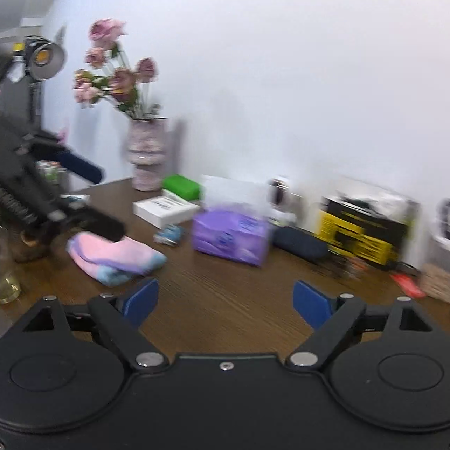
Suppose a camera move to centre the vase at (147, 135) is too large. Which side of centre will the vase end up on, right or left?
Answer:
right
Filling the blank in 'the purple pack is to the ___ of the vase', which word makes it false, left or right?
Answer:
left
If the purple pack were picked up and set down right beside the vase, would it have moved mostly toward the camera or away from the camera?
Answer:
away from the camera
